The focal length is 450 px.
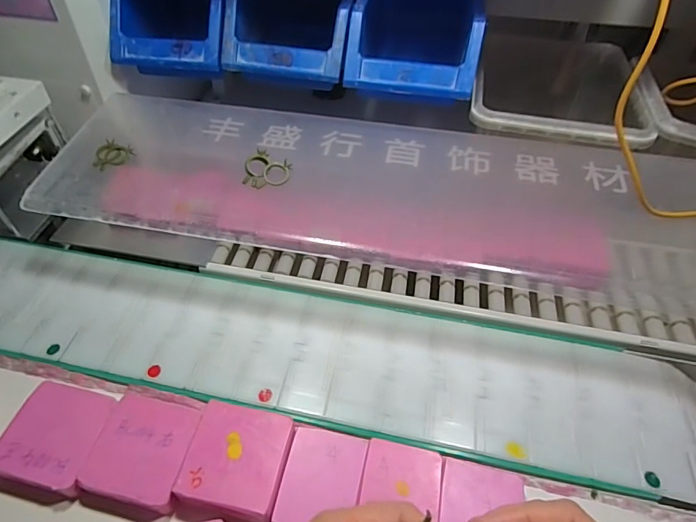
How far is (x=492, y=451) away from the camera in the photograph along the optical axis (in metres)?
0.34

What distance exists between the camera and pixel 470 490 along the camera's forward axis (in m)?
0.31

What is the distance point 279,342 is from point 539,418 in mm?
215

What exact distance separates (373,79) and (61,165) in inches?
11.73

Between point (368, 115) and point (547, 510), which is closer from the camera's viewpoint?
point (547, 510)

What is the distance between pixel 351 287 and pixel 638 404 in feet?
0.82

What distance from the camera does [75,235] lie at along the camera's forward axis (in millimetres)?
477

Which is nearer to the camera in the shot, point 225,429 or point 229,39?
point 225,429

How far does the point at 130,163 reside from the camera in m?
0.39

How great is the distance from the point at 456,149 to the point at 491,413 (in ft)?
0.75

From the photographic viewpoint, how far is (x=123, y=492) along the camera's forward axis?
0.29 m

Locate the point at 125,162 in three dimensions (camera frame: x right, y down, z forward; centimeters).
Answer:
(-20.0, -8.8, 39.4)

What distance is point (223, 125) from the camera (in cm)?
43.4

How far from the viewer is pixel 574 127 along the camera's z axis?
1.387 ft

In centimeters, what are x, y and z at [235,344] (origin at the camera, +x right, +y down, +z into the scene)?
(-9.9, 7.3, 38.8)

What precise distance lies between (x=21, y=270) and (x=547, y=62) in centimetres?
63.3

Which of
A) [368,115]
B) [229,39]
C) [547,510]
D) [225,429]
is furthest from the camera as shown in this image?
[368,115]

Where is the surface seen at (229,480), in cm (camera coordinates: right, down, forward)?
(-8.0, 14.6, 29.7)

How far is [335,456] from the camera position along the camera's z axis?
0.32 meters

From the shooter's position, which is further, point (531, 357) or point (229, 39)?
point (229, 39)

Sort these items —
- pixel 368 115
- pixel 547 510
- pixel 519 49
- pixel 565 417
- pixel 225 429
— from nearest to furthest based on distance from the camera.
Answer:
pixel 547 510 < pixel 225 429 < pixel 565 417 < pixel 519 49 < pixel 368 115

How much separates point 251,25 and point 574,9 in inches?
14.20

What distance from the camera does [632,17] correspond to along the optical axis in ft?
1.68
